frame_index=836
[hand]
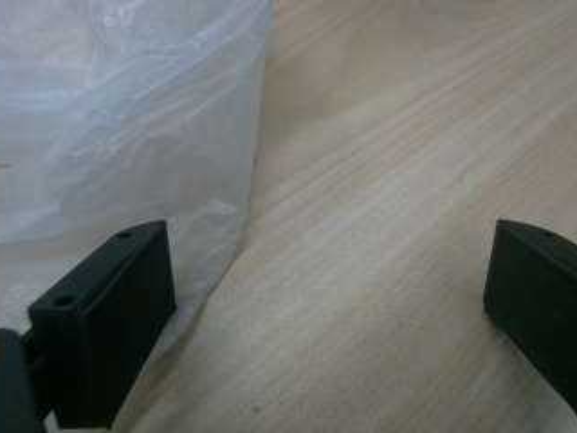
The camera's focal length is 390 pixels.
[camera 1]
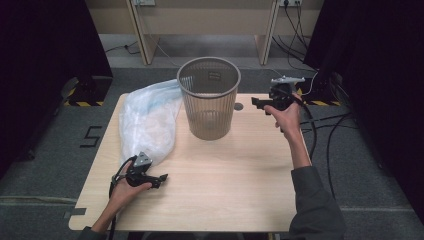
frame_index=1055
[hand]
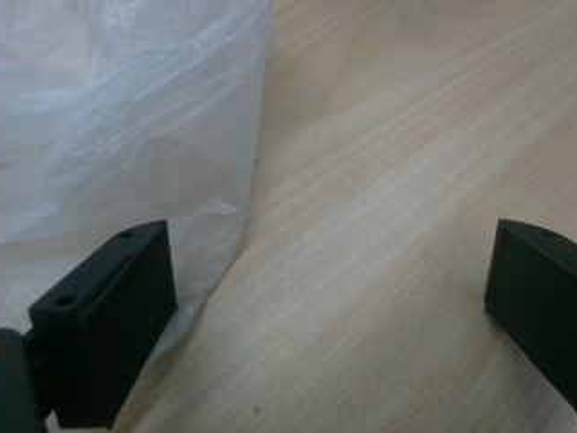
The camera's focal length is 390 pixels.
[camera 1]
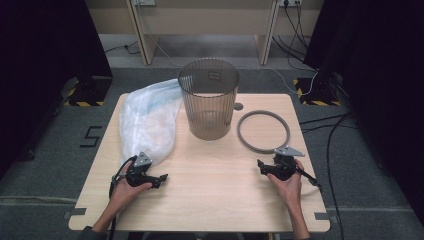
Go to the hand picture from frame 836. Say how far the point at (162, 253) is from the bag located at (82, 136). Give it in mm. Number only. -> 50
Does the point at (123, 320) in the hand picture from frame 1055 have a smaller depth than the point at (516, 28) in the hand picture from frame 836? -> Yes
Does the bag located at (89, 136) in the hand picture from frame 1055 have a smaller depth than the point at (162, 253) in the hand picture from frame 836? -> No
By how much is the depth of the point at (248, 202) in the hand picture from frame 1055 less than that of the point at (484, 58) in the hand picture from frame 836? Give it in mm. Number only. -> 29
